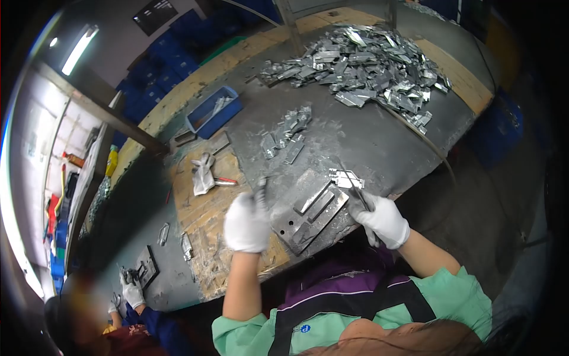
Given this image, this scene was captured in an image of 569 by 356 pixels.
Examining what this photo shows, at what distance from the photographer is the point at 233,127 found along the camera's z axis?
585mm

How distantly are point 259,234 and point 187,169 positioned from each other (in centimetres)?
45.0

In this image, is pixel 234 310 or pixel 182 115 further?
pixel 182 115

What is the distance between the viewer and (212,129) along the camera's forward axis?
59.3 centimetres

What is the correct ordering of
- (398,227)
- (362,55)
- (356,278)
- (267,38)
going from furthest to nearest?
(267,38), (362,55), (356,278), (398,227)

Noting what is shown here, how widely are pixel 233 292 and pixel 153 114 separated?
45.30 inches

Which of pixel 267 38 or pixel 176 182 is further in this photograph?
pixel 267 38

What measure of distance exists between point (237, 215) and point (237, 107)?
0.450 meters

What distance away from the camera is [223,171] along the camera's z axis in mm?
534

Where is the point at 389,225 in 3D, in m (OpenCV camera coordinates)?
(0.178, 0.059, 0.254)

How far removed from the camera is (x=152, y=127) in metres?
0.810

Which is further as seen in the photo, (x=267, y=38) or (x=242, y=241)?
(x=267, y=38)

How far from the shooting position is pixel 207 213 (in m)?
0.512

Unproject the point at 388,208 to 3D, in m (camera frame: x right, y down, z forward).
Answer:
(0.184, 0.032, 0.268)

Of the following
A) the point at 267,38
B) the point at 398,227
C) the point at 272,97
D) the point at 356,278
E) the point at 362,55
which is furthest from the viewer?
the point at 267,38

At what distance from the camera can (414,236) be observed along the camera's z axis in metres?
0.251

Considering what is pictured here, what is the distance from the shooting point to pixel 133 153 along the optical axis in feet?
2.716

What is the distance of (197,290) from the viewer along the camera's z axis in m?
0.440

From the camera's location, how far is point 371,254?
1.383ft

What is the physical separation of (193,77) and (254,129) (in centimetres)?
70.6

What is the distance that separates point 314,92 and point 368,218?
17.84 inches

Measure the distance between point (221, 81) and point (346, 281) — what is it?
2.893 ft

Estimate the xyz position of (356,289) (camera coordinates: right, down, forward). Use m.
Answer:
(0.130, 0.168, 0.255)
